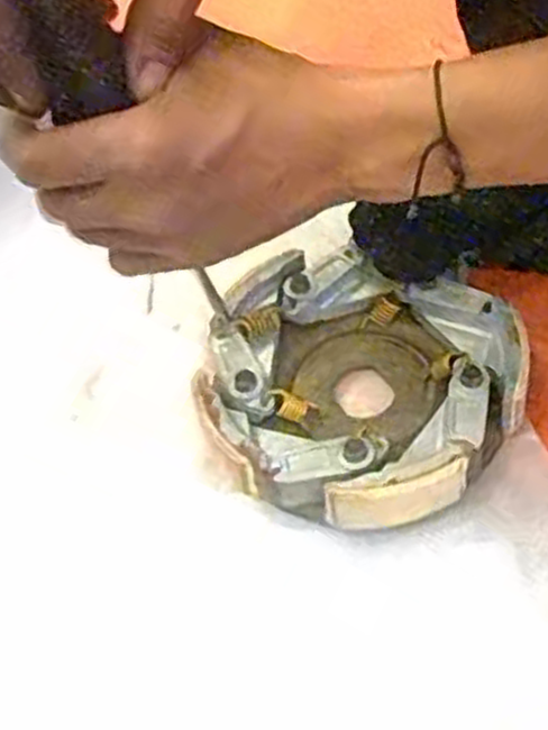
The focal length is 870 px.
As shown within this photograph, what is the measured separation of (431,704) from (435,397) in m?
0.134

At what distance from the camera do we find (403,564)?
1.161ft

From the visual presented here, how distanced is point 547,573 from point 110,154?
0.215m

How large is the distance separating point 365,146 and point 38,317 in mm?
228

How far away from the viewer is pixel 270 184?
11.94 inches

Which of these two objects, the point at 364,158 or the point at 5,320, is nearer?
the point at 364,158

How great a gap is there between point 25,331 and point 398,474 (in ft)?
0.696

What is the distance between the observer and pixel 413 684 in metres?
0.326

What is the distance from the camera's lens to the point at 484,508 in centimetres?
35.2

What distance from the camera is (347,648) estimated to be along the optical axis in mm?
345

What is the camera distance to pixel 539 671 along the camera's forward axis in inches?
11.99

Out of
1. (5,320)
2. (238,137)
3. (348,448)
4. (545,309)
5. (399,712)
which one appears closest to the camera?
(238,137)

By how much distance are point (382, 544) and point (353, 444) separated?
4.3cm

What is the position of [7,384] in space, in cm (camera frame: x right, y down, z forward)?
(-12.5, 0.6, 44.8)

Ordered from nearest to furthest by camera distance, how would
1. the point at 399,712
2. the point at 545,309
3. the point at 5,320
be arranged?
1. the point at 399,712
2. the point at 545,309
3. the point at 5,320

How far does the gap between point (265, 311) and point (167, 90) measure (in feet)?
0.483

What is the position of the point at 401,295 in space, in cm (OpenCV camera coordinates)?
(6.2, -3.4, 41.4)

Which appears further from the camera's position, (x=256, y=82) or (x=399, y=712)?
(x=399, y=712)

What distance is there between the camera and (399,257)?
1.407 ft

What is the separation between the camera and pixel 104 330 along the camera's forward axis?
45.9cm

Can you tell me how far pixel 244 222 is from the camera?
12.33 inches

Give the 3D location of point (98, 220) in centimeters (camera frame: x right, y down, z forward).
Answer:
(-6.0, -5.2, 31.3)

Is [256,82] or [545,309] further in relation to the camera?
[545,309]
